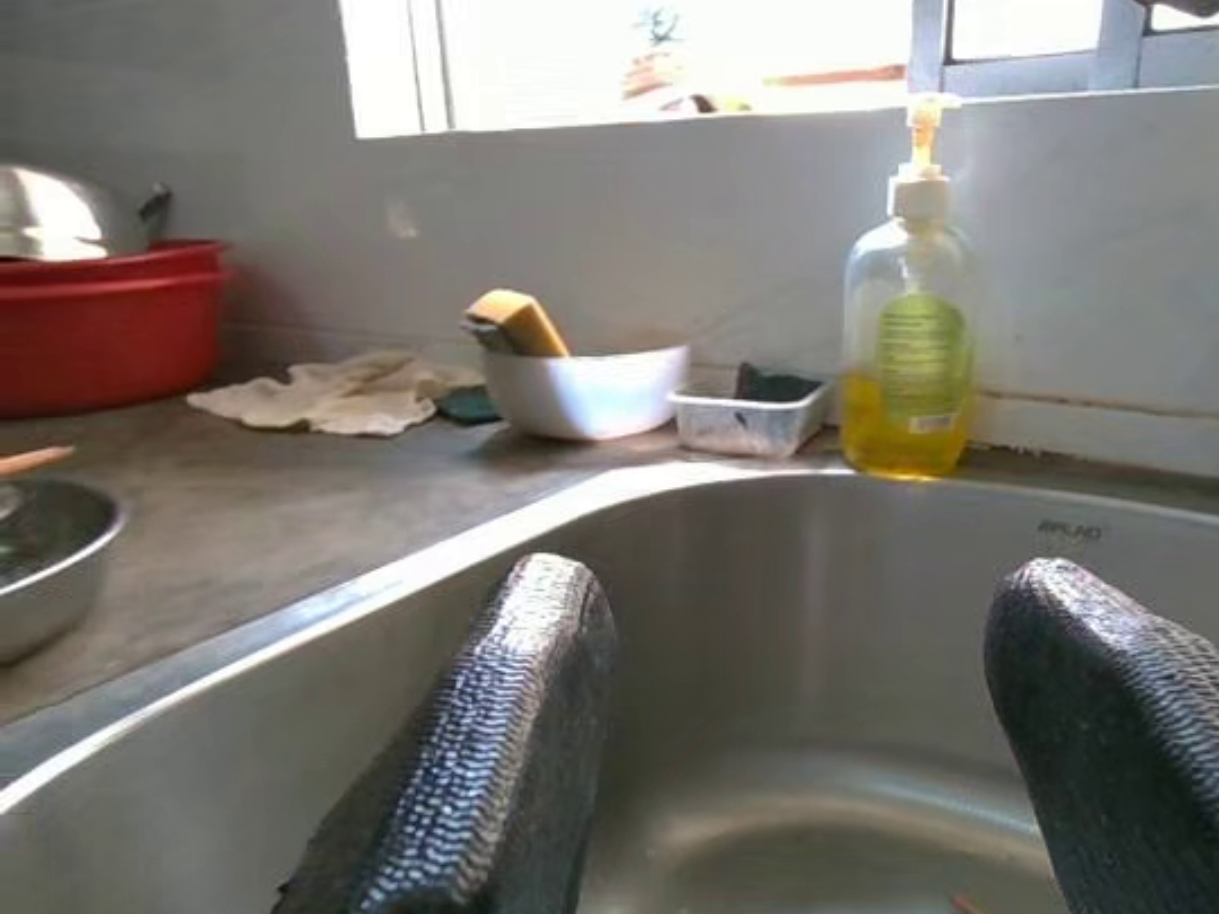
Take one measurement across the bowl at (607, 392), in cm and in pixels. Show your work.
Real size ~ 10.9 cm
Edge pixels: (491, 396), (674, 390)
Size in the image = sqrt((674 - 491)**2 + (396 - 390)**2) = 183 px
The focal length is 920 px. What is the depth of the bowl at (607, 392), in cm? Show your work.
Depth = focal length * real size / size in the image = 920 * 10.9 / 183 = 54.8 cm
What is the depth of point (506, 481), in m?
0.474
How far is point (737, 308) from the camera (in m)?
0.568
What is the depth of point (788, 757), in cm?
51.0
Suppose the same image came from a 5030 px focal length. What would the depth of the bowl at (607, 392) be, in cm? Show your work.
Depth = focal length * real size / size in the image = 5030 * 10.9 / 183 = 299.6 cm
